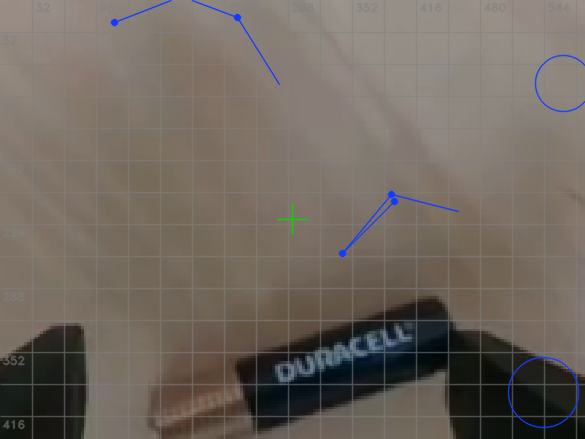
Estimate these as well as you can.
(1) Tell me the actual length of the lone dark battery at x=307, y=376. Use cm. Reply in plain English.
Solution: Around 4.4 cm, longest side.
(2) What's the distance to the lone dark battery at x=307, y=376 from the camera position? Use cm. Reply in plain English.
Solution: About 11.2 cm from the camera.
